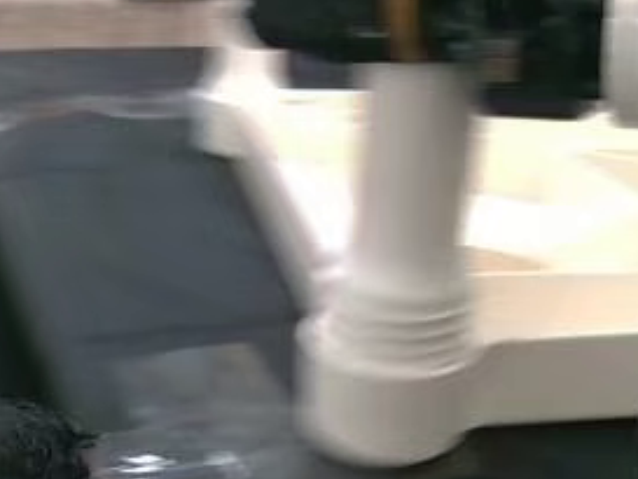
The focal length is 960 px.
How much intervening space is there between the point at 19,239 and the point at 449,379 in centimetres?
25.1

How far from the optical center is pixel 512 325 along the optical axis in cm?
32.7

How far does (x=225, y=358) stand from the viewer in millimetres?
363

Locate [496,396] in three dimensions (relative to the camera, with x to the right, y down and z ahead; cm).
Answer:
(6.0, 5.4, 32.5)

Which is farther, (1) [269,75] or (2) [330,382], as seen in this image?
(1) [269,75]

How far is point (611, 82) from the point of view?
0.245m

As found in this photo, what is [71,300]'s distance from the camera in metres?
0.402

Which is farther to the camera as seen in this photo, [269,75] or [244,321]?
[269,75]

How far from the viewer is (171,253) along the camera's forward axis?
45.1 cm

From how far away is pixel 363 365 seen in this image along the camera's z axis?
301mm

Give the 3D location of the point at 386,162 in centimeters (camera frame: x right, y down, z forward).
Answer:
(2.0, -2.2, 28.8)

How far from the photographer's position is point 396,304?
298 mm

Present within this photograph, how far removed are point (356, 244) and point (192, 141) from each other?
1.066ft

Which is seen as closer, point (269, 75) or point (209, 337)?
point (209, 337)

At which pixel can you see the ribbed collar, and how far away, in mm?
(389,295), 299 mm

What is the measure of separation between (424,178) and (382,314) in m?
0.044

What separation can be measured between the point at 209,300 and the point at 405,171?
0.490 feet

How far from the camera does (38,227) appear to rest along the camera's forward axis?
47.1 cm
